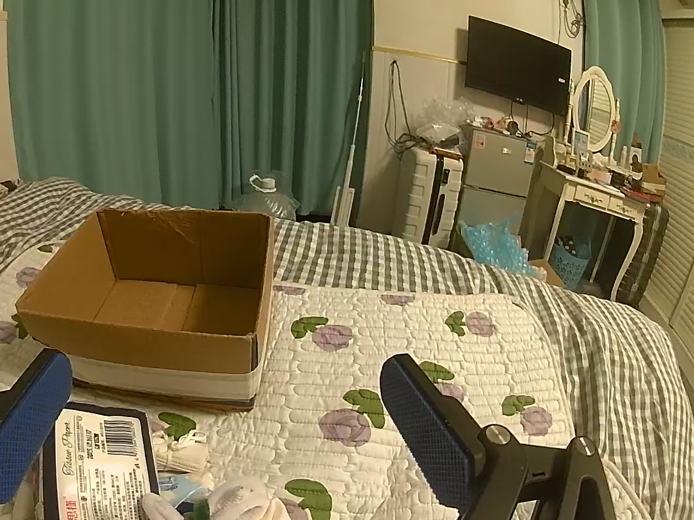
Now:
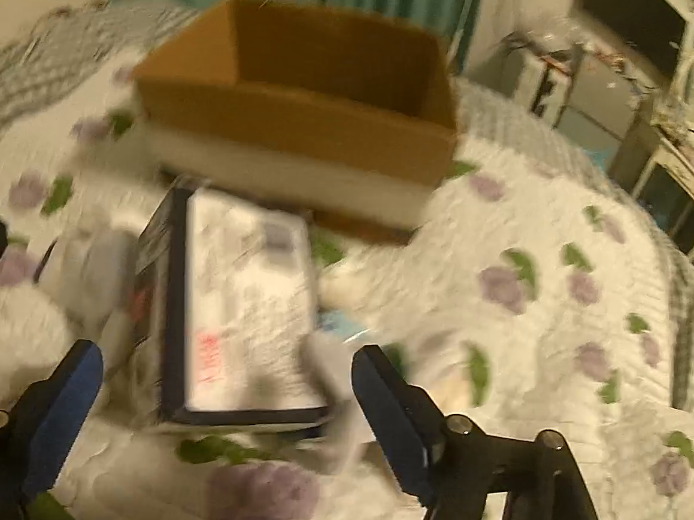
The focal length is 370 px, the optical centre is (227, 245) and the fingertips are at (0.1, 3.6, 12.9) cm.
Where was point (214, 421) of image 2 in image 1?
out of view
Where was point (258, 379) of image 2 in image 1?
out of view
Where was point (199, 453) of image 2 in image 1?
out of view
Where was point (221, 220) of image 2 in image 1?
[76, 427]
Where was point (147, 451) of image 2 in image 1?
out of view
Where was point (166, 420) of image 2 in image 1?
out of view
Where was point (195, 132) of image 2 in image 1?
[67, 350]
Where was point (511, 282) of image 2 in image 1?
[355, 419]
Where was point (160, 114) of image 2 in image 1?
[39, 338]
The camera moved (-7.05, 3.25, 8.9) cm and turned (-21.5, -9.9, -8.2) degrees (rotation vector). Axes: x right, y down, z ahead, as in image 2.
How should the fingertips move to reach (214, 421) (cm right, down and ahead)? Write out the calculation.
Match in image 1: out of view, so can't triangulate
Depth by eye ≈ 12.6 cm
Right of the camera ≈ -0.5 cm
Down from the camera ≈ 6.5 cm
Offset = (right, down, depth) − fingertips = (-0.5, 6.5, 12.6) − (0.1, 3.6, 12.9) = (-0.6, 2.9, -0.3) cm
Between the fingers? no
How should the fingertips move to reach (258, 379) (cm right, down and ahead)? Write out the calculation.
Match in image 1: out of view, so can't triangulate
Depth by eye ≈ 14.4 cm
Right of the camera ≈ 1.3 cm
Down from the camera ≈ 5.5 cm
Offset = (right, down, depth) − fingertips = (1.3, 5.5, 14.4) − (0.1, 3.6, 12.9) = (1.2, 1.9, 1.5) cm
Between the fingers? no
